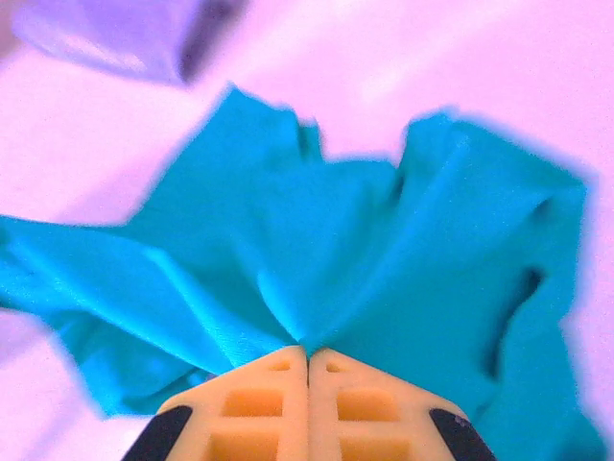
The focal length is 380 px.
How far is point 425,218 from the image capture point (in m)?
0.255

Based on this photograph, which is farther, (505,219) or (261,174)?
(261,174)

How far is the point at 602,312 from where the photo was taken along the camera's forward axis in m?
0.242

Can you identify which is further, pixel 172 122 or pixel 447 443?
pixel 172 122

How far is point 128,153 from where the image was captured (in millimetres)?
376

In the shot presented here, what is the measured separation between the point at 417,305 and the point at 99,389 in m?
0.223

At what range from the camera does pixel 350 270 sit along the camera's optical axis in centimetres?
26.5

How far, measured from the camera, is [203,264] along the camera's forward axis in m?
0.278

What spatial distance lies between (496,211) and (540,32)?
0.203 metres

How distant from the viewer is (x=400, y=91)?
34.2 centimetres

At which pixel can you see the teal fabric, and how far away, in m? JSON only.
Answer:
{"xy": [384, 240], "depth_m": 0.271}

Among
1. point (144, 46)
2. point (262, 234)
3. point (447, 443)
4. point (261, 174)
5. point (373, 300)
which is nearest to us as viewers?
point (447, 443)

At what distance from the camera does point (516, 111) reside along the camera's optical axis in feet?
1.020

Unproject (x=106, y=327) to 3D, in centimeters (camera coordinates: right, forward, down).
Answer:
(-14.2, 26.9, 7.0)

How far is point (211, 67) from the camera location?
401 mm

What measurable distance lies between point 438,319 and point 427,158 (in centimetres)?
12.3

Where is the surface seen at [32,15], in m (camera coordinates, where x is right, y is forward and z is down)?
(-0.315, 0.431, -0.247)

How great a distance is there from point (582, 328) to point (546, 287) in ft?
0.110
